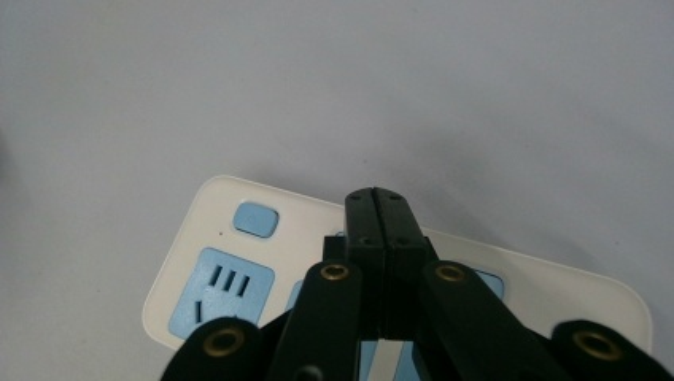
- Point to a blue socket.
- [220, 292]
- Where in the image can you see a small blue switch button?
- [256, 219]
